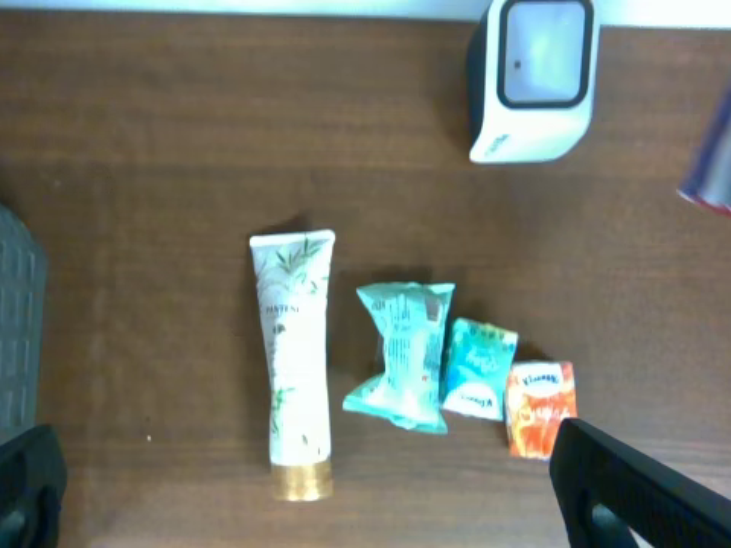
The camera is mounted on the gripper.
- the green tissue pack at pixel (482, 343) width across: 4.9 centimetres
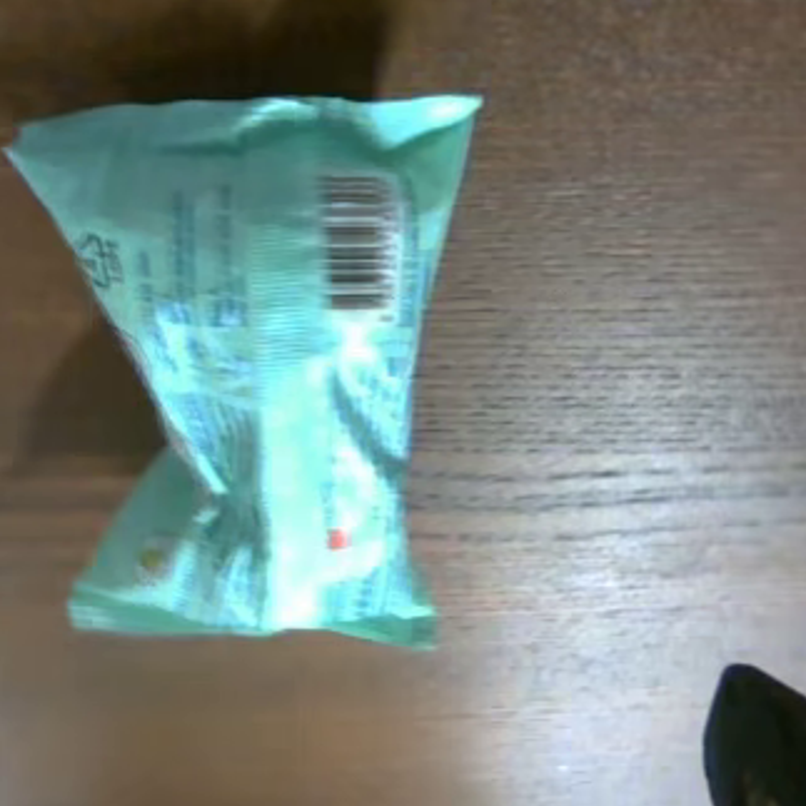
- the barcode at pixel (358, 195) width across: 1.2 centimetres
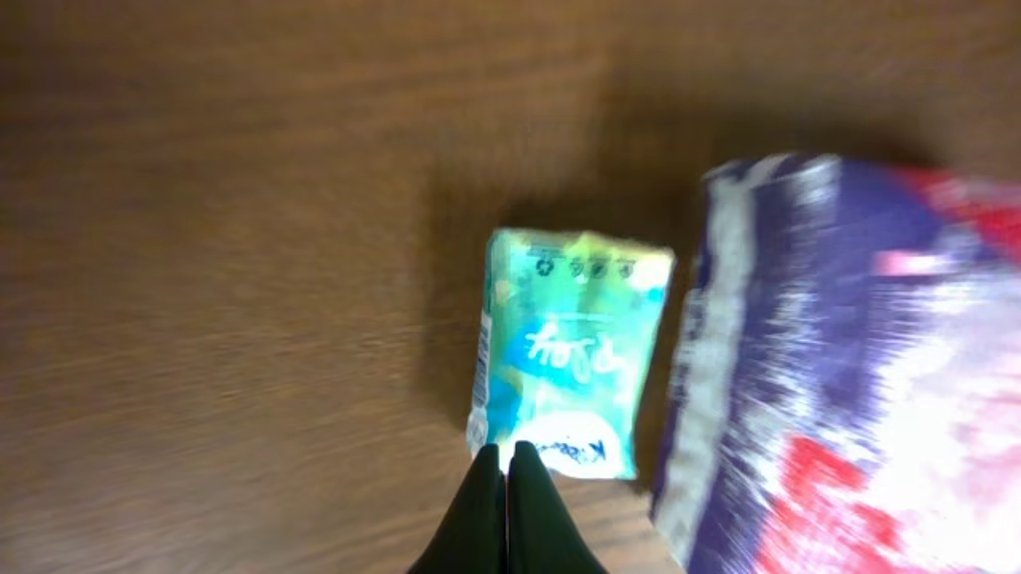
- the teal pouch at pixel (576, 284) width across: 5.1 centimetres
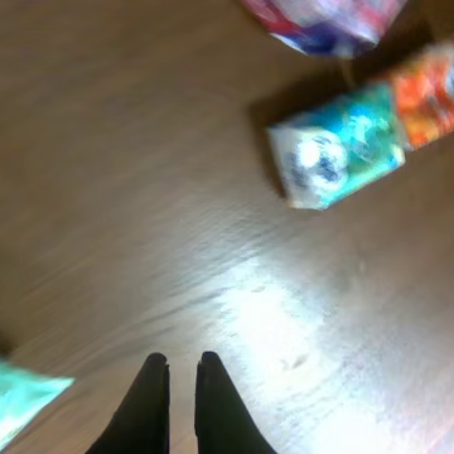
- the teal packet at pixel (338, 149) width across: 5.5 centimetres
